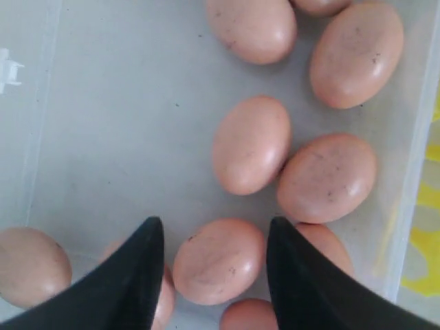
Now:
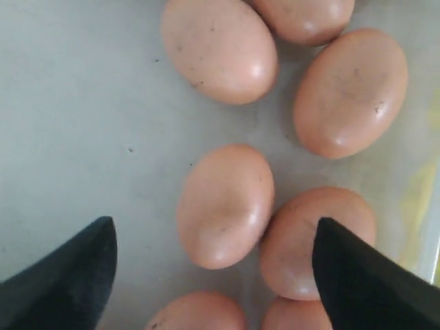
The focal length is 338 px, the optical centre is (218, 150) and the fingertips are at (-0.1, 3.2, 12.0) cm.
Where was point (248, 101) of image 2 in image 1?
[271, 61]
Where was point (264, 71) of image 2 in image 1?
[285, 34]
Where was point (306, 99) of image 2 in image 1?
[318, 56]
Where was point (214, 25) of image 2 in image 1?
out of view
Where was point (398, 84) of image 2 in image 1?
[393, 41]
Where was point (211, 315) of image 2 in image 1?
[236, 233]
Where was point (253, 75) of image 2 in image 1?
[275, 37]
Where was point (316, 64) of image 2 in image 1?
[327, 29]
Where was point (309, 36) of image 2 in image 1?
[322, 6]
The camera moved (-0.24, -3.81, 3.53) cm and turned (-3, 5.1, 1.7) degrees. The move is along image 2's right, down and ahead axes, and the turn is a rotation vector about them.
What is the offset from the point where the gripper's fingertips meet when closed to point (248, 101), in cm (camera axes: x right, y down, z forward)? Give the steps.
Match in image 1: (271, 61)
Lens distortion: small
Corrected for the turn = (271, 61) rotated by (3, -5.1, -1.7) degrees = (238, 42)
Parallax in y = 42 - 101 = -59 px
Pixels from centre = 42 - 150 = -108 px
Depth = (focal length * move down - pixels from centre * move ahead) / parallax = (338 * (-3.81) - (-108) * 3.53) / (-59) = (-1287.78 - (-381.24)) / (-59) = -906.54 / (-59) = 15.4 cm
Right of the camera = (x - centre x) * depth / focal length = (248 - 218) * 15.4 / 338 = 1.4 cm
Down from the camera = (y - centre y) * depth / focal length = (101 - 150) * 15.4 / 338 = -2.2 cm
From the fingertips = (right, down, depth) - fingertips = (1.4, -2.2, 15.4) - (-0.1, 3.2, 12.0) = (1.5, -5.4, 3.4) cm
Between the fingers? no
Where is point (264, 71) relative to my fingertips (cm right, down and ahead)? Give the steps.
Match in image 1: (285, 34)
Lens distortion: small
Corrected for the turn = (285, 34) rotated by (3, -5.1, -1.7) degrees = (251, 14)
Parallax in y = 14 - 71 = -57 px
Pixels from centre = 14 - 150 = -136 px
Depth = (focal length * move down - pixels from centre * move ahead) / parallax = (338 * (-3.81) - (-136) * 3.53) / (-57) = (-1287.78 - (-480.08)) / (-57) = -807.7 / (-57) = 14.2 cm
Right of the camera = (x - centre x) * depth / focal length = (264 - 218) * 14.2 / 338 = 1.9 cm
Down from the camera = (y - centre y) * depth / focal length = (71 - 150) * 14.2 / 338 = -3.3 cm
From the fingertips = (right, down, depth) - fingertips = (1.9, -3.3, 14.2) - (-0.1, 3.2, 12.0) = (2.0, -6.5, 2.2) cm
Between the fingers? no
